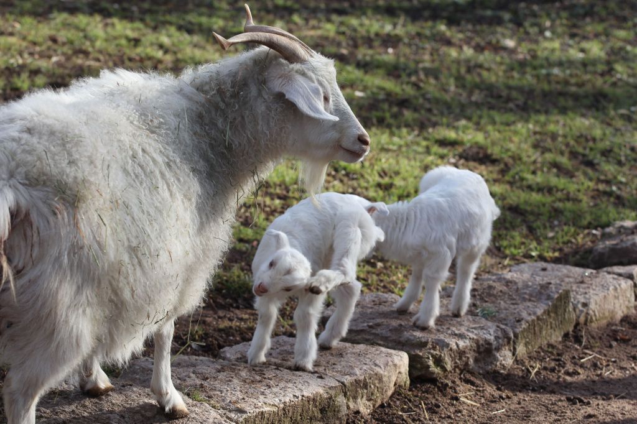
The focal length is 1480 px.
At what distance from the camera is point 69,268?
5.92 meters

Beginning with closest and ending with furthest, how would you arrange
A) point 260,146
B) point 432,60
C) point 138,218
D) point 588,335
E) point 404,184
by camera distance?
point 138,218 → point 260,146 → point 588,335 → point 404,184 → point 432,60

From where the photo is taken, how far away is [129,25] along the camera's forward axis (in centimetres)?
2184

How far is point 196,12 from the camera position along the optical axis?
80.5ft

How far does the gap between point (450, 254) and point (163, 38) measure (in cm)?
1197

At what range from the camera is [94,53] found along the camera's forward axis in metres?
19.5

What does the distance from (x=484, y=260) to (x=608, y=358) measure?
2.93m

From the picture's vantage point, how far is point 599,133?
2016 cm

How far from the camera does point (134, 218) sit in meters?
6.31

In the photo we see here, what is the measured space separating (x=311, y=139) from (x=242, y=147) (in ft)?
1.34

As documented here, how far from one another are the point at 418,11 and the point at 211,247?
828 inches

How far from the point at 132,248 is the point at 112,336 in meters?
0.51

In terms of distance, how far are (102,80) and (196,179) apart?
777 millimetres

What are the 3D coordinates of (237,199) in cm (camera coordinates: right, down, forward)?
(-42, -7, 772)

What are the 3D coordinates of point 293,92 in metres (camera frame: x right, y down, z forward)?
(-0.12, -0.59, 7.27)

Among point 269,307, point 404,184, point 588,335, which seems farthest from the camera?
point 404,184

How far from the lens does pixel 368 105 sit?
1973 centimetres

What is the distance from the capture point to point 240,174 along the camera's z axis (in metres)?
7.63

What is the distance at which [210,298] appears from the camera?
11.5 m

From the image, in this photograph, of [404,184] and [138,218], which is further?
[404,184]

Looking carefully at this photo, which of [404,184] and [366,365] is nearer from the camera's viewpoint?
[366,365]

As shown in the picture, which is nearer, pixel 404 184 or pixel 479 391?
pixel 479 391

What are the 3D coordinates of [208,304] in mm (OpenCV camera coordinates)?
(-846, 708, 11320)
